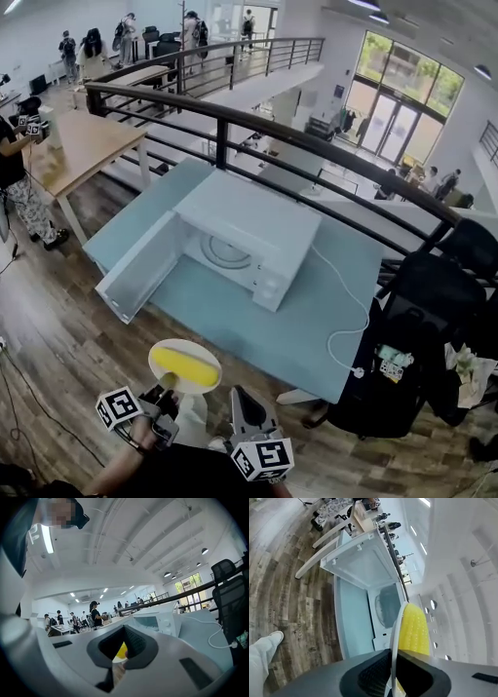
The camera is separated from the point at (463, 609) by 116.9 in.
Out of the point at (372, 580) and the point at (449, 602), the one further from the camera is the point at (449, 602).
The camera is separated from the point at (444, 603) by 185.7 in.
